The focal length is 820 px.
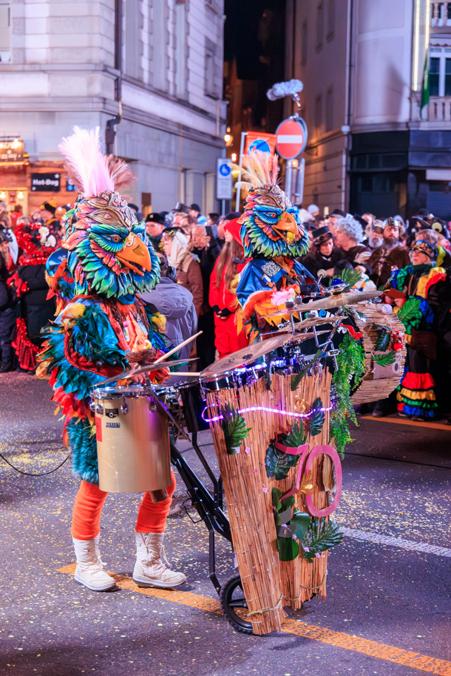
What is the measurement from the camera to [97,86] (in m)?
19.5

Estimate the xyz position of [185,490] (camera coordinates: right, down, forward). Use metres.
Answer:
(-0.30, 1.15, 6.17)

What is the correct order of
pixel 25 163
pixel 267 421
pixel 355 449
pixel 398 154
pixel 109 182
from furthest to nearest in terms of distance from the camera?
pixel 398 154 → pixel 25 163 → pixel 355 449 → pixel 109 182 → pixel 267 421

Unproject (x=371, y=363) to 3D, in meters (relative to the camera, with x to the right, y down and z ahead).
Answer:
(0.72, 0.12, 4.05)

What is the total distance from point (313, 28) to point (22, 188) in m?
19.7

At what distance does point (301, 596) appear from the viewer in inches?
155

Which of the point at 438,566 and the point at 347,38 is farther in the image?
the point at 347,38

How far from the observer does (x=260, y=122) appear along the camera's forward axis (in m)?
61.7

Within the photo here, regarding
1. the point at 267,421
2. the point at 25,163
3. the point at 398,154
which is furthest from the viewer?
the point at 398,154

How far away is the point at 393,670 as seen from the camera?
3498 mm

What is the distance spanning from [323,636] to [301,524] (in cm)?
53

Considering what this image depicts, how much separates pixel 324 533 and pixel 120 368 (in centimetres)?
128

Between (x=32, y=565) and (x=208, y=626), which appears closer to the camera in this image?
(x=208, y=626)

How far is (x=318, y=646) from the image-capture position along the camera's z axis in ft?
12.2

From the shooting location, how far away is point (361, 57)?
27885 millimetres

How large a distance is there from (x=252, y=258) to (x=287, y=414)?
270cm

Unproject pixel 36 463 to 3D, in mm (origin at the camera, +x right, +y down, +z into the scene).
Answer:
(-1559, 1037, 6788)

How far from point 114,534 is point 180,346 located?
1.92 m

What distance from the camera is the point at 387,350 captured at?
4.07 m

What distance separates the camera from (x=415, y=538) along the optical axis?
5.11 m

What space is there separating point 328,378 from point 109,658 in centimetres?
161

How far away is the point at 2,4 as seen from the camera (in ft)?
66.8

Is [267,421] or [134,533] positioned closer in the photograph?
[267,421]
